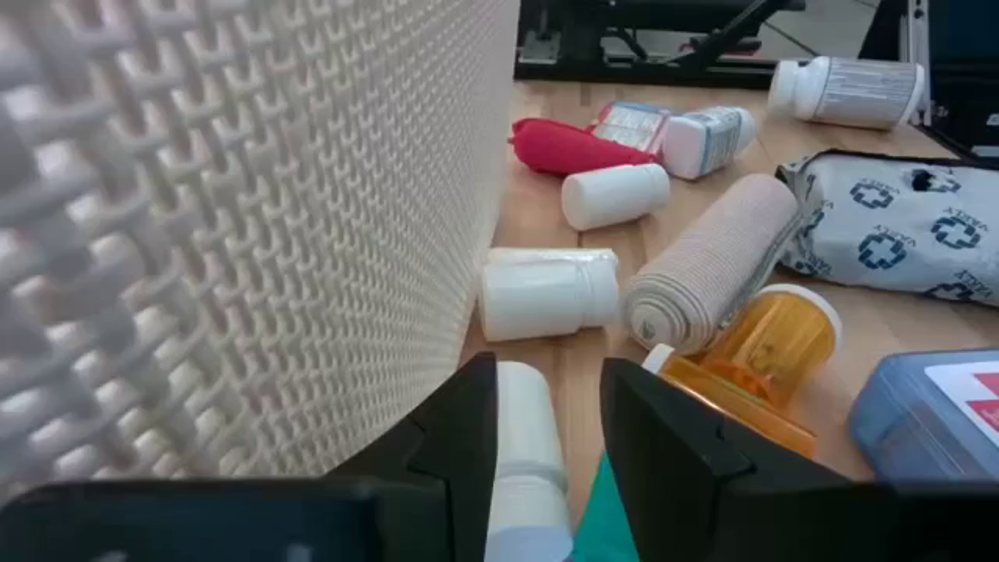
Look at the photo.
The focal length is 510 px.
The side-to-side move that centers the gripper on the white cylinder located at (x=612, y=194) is 6.0 cm to the right.
